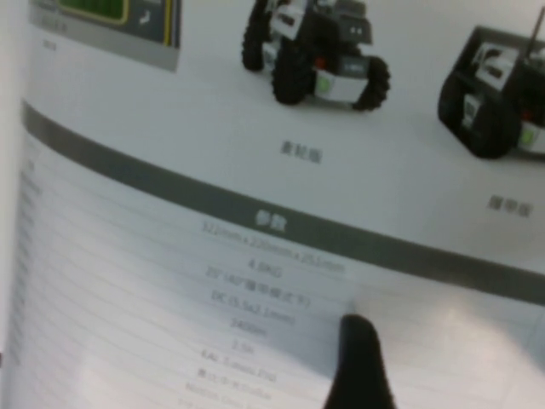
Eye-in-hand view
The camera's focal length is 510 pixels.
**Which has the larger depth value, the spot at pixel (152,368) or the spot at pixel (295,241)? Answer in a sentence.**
The spot at pixel (152,368) is further away.

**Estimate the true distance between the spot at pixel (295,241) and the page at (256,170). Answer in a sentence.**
I'd say 21 mm.

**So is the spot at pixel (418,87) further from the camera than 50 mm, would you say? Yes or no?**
yes

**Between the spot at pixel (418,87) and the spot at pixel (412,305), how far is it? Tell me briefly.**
approx 53 mm

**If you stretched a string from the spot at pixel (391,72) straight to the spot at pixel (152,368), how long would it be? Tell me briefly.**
Roughly 111 mm in a straight line.

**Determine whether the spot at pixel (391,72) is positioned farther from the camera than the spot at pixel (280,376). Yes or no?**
no

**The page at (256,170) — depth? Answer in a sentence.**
It's 135 mm away.

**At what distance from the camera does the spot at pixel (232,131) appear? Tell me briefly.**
134 mm, roughly.

